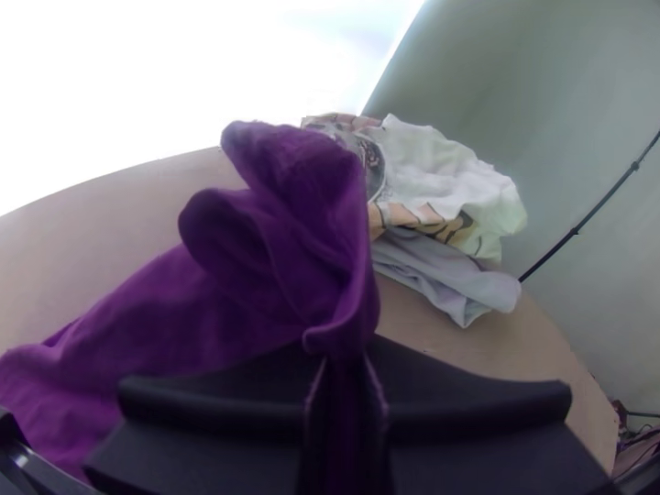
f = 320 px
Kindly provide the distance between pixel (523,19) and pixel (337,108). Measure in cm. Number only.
116
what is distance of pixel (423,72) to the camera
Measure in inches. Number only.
37
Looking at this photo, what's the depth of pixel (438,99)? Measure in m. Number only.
1.15
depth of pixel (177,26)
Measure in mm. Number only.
353
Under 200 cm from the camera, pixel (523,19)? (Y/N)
Y.
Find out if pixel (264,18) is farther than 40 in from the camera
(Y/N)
N.
